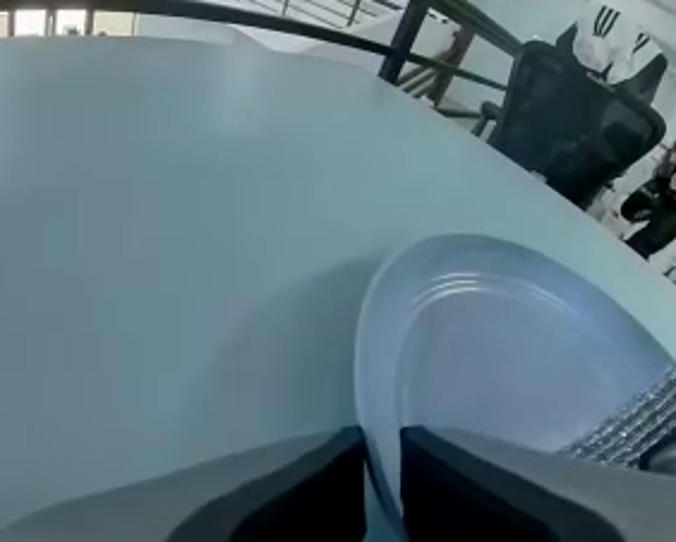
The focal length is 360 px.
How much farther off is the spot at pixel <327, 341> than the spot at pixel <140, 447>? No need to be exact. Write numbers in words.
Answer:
sixty-seven millimetres
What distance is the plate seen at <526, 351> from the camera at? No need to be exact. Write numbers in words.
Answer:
one hundred ninety millimetres
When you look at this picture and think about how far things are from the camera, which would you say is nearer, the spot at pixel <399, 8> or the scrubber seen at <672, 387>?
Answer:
the scrubber seen at <672, 387>
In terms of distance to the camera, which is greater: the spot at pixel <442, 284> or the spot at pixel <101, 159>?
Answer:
the spot at pixel <101, 159>
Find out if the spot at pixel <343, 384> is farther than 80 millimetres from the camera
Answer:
yes
